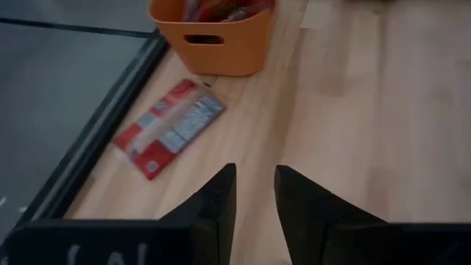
Taking the orange basket near 234,57 as reference, the red popcorn bag near 160,133 appears on the left side in the photo.
The orange basket near 234,57 is the target; the vertical direction the red popcorn bag near 160,133 needs to travel in the image is up.
